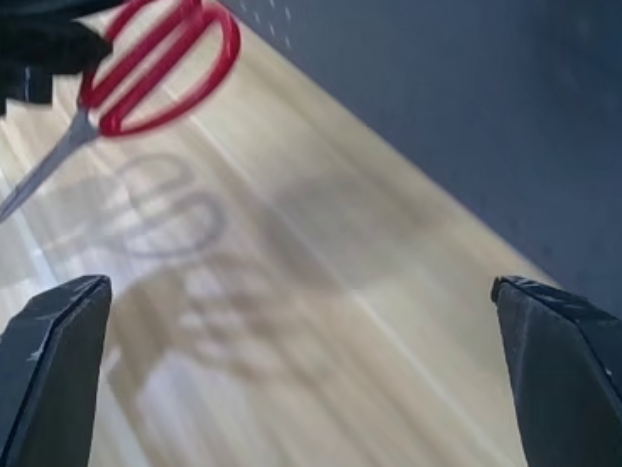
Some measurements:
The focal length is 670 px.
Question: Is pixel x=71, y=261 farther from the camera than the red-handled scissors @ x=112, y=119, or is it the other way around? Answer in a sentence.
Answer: That would be pixel x=71, y=261.

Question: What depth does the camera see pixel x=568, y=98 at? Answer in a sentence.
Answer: I'd estimate 0.32 metres.

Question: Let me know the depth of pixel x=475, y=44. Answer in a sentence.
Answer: It's 0.36 metres away.

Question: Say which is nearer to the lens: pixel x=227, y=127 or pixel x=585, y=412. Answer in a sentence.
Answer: Pixel x=585, y=412 is the nearer one.

